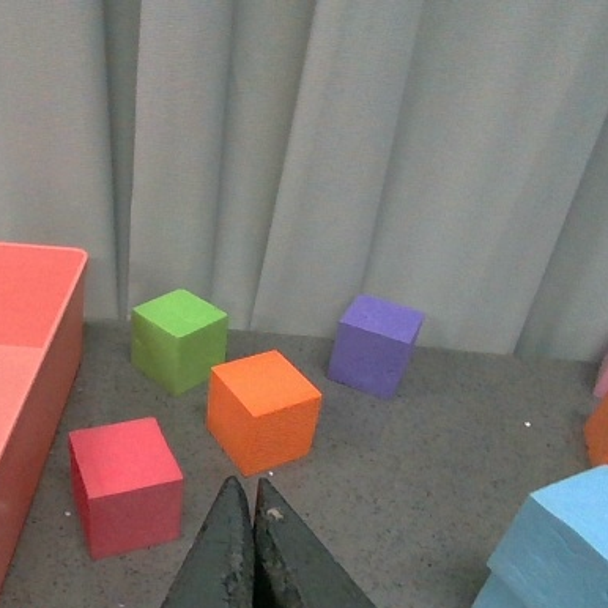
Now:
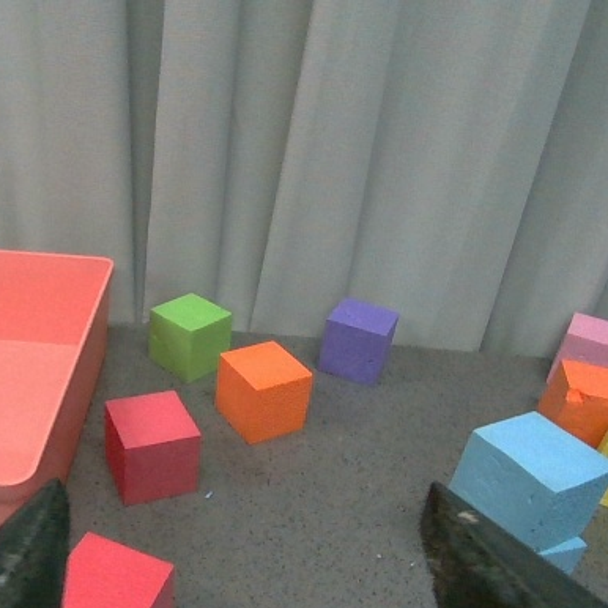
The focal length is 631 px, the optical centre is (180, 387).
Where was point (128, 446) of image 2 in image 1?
[92, 495]
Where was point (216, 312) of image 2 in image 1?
[209, 313]
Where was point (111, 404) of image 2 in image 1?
[76, 435]
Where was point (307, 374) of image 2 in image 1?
[315, 393]
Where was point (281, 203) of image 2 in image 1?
[287, 184]
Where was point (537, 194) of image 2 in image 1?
[594, 173]
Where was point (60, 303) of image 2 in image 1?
[28, 300]
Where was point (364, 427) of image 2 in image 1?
[381, 452]
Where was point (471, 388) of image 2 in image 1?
[505, 401]
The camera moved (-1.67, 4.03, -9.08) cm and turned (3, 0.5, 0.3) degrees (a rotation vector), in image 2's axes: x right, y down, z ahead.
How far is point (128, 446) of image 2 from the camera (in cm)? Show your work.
Same point in image 1: (92, 495)
Lens distortion: small
With the camera's turn undone = (92, 495) rotated by (-3, -0.5, -0.3) degrees = (86, 530)
Shift in y = 530 - 446 = 84 px
Pixels from centre = 530 - 387 = 143 px
Depth = (focal length · move down - pixels from centre · move ahead) / shift = (631 · 4.03 - 143 · (-9.08)) / 84 = (2542.93 - (-1298.44)) / 84 = 3841.37 / 84 = 45.7 cm
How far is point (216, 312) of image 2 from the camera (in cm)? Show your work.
Same point in image 1: (209, 313)
Lens distortion: small
With the camera's turn undone = (209, 313) rotated by (-3, -0.5, -0.3) degrees = (203, 346)
Shift in y = 346 - 312 = 34 px
Pixels from centre = 346 - 387 = -41 px
Depth = (focal length · move down - pixels from centre · move ahead) / shift = (631 · 4.03 - (-41) · (-9.08)) / 34 = (2542.93 - 372.28) / 34 = 2170.65 / 34 = 63.8 cm
